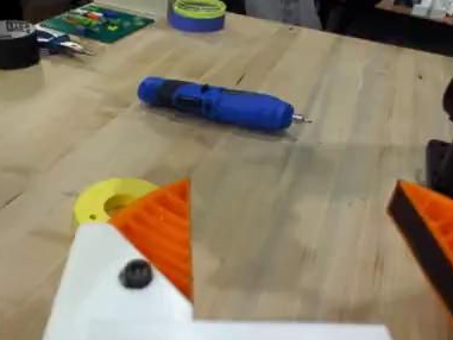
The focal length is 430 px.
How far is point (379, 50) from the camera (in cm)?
85.1
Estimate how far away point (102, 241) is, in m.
0.145
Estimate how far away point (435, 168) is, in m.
0.502
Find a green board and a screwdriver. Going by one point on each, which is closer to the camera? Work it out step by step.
Green board: pixel (111, 24), depth ≈ 85.7 cm
Screwdriver: pixel (253, 111), depth ≈ 54.1 cm
Comparison: 54.1 < 85.7
Answer: screwdriver
